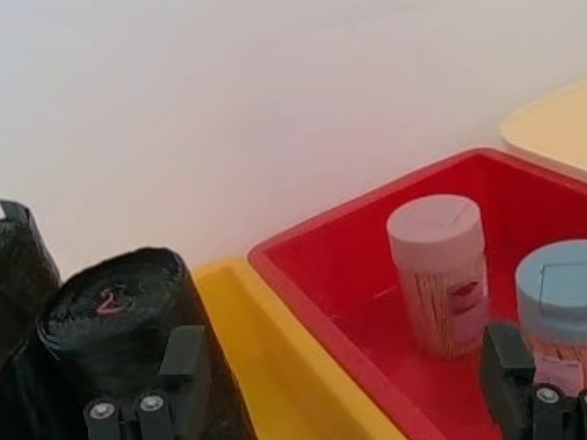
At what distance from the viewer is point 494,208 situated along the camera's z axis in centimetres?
42.2

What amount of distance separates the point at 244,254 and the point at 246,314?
10.2cm

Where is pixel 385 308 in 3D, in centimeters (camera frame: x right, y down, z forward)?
(5.9, 5.7, 41.0)

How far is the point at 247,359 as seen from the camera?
0.367m

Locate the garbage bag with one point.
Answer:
(141, 365)

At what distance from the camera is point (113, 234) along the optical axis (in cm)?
42.2

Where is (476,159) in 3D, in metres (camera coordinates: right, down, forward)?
(0.122, -0.040, 0.426)

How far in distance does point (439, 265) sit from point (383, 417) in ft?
0.370

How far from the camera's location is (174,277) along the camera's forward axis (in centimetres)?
17.3

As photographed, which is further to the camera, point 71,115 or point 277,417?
point 71,115

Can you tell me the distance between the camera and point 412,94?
47.7 cm

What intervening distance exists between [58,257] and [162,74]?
0.431ft

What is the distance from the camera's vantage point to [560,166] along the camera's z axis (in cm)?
37.4

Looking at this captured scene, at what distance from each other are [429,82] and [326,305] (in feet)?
0.619

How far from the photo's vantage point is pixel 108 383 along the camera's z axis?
16.6 cm

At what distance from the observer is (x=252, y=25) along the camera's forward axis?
41.6 centimetres

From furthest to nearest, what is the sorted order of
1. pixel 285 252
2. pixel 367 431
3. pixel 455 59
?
pixel 455 59 → pixel 285 252 → pixel 367 431

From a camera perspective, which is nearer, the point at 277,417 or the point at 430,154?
the point at 277,417
